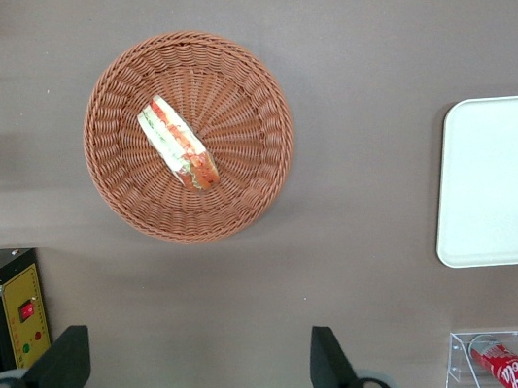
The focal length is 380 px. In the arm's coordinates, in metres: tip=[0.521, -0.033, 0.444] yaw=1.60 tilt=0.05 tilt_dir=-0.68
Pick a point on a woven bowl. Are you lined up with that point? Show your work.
Woven bowl: pixel (238, 181)
Spot straight below the gripper: (230, 189)
Offset right in the image ~ 0.012 m
Offset up in the image ~ 0.012 m
Image right, in the arm's axes = (cos(yaw), sin(yaw)) = (cos(1.60), sin(1.60)) = (-0.029, 1.000)
Image up, in the arm's axes = (-sin(yaw), cos(yaw)) = (-1.000, -0.029)
Move = offset right * image right + offset up * image up = 0.012 * (-0.029, 1.000) + 0.012 * (-1.000, -0.029) = (-0.012, 0.012) m
New position = tip + move = (0.521, -0.033) + (-0.012, 0.012) = (0.509, -0.021) m
Distance to move = sqrt((-0.012)**2 + 0.012**2) = 0.017 m
Lined up (within 0.02 m)? 0.017 < 0.02, so yes
